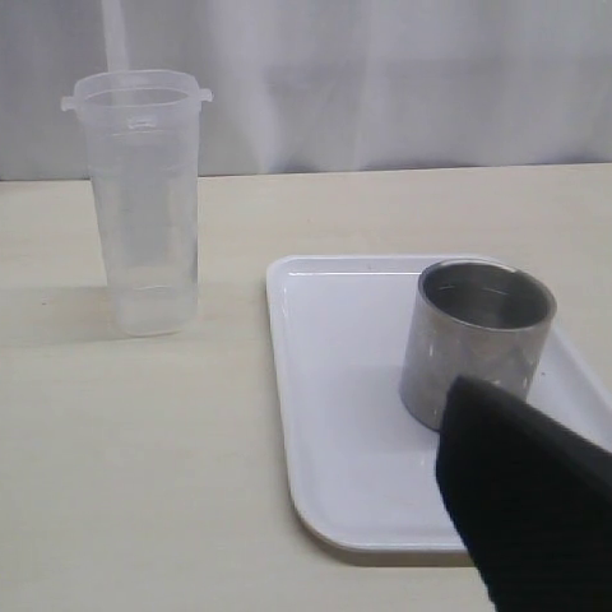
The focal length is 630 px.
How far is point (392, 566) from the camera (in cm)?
29.3
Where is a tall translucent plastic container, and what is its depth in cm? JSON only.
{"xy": [140, 199], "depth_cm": 38.8}
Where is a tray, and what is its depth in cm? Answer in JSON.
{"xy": [343, 422], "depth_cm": 36.9}
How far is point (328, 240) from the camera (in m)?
0.557
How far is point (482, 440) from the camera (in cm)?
8.8
